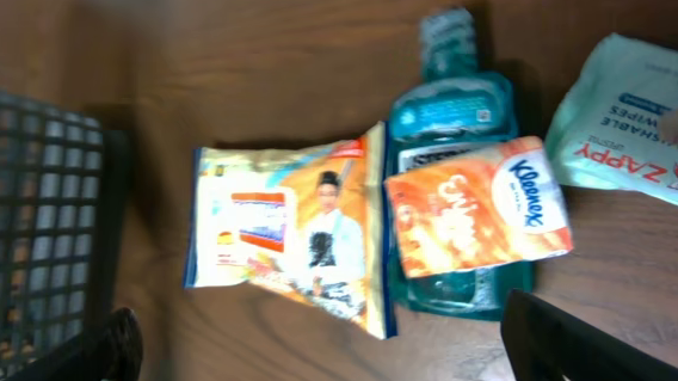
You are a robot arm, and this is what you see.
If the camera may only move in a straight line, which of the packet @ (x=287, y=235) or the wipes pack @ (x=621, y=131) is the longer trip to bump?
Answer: The packet
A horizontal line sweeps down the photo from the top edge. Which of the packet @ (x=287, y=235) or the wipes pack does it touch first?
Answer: The wipes pack
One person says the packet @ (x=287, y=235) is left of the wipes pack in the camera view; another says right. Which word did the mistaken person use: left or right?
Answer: Right
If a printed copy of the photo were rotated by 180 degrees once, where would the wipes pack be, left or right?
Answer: Left
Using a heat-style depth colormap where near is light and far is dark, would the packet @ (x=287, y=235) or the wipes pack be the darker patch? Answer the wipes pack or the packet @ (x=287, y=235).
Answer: The packet
